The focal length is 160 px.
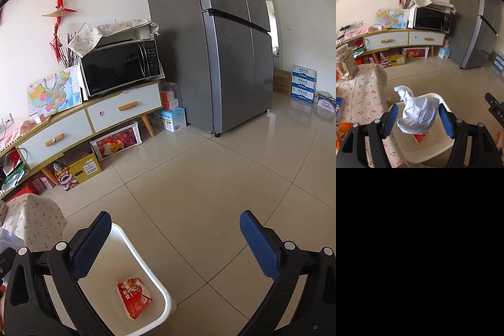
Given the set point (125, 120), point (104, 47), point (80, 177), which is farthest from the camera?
point (125, 120)

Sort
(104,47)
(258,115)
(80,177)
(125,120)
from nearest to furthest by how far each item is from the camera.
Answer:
(104,47) < (80,177) < (125,120) < (258,115)

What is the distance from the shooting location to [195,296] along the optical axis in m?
0.348

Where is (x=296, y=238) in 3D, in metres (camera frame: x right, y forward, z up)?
(0.465, 0.395, -0.260)

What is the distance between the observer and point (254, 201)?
1.890ft

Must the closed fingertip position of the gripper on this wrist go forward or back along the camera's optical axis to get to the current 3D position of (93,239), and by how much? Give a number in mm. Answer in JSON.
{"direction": "back", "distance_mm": 49}

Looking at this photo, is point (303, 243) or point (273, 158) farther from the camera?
point (273, 158)

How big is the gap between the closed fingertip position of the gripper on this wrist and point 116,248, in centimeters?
27.9

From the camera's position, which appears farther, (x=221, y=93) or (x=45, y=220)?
(x=221, y=93)

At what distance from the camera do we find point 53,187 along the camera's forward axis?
88.2 cm

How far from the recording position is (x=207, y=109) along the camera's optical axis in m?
0.946

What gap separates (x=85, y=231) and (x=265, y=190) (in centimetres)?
71.3

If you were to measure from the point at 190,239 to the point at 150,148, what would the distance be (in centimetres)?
67.2

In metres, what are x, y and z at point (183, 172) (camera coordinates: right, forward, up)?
(0.077, 0.795, -0.024)

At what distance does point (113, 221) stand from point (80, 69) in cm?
77.4

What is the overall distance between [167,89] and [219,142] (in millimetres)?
532

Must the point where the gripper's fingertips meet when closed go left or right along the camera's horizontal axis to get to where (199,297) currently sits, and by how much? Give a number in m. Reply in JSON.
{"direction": "right", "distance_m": 0.077}

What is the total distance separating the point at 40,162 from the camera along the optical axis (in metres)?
0.723

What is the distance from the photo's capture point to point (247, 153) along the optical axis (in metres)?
0.830

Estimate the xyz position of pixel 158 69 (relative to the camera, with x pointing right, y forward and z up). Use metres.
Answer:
(-0.066, 0.851, 0.607)

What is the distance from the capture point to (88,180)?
0.872 meters

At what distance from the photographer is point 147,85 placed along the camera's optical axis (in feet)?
2.957

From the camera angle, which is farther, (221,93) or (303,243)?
(221,93)

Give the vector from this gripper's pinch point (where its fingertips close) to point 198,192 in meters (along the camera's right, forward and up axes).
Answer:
(0.125, 0.546, -0.068)

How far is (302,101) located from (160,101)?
220.9 cm

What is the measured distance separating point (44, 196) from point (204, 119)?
3.973ft

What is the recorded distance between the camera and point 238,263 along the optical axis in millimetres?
406
